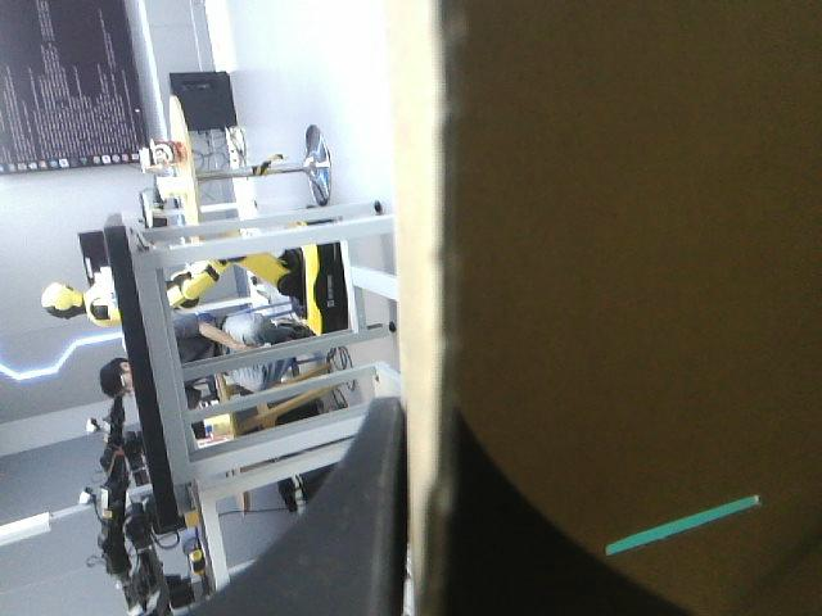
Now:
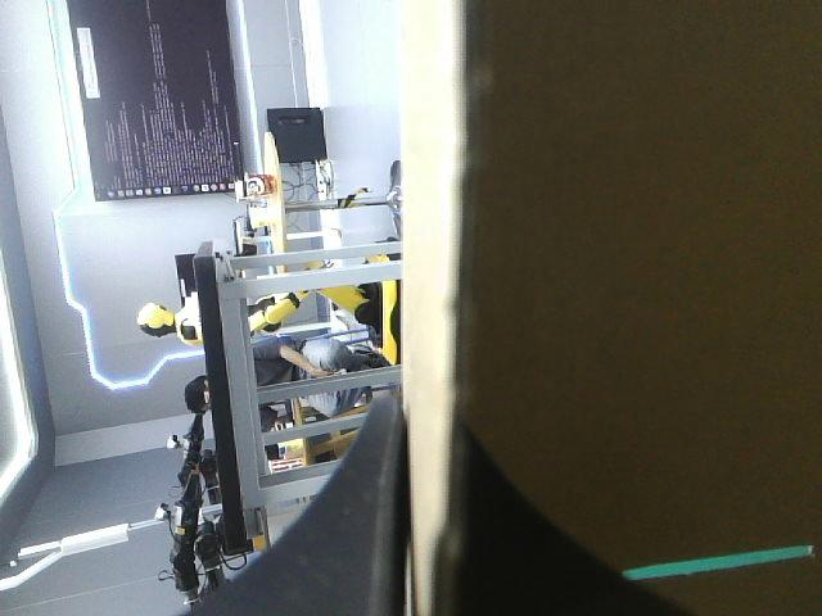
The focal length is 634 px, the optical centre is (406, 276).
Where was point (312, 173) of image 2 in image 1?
[223, 141]
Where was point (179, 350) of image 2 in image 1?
[89, 335]
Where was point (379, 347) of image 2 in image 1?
[304, 318]
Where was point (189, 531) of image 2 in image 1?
[117, 514]
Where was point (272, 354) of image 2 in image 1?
[192, 333]
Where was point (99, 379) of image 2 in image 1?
[4, 370]
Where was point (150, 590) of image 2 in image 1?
[79, 578]
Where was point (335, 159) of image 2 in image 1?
[246, 126]
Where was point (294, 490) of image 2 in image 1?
[224, 463]
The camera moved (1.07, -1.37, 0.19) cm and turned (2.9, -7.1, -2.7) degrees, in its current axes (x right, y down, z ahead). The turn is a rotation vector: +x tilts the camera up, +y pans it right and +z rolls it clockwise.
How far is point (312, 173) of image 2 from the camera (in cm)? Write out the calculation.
Match in image 1: (223, 141)
Lens distortion: small
With the camera's turn undone = (223, 141) rotated by (-2.9, 7.1, 2.7) degrees = (312, 171)
Parallax in y = 171 - 173 = -2 px, too small to triangulate
Depth by eye ≈ 445.0 cm
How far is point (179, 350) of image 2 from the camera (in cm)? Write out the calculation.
Match in image 1: (89, 335)
Lens distortion: small
With the camera's turn undone = (89, 335) rotated by (-2.9, 7.1, 2.7) degrees = (178, 351)
Parallax in x = 178 - 179 = -1 px, too small to triangulate
Depth by eye ≈ 504.9 cm
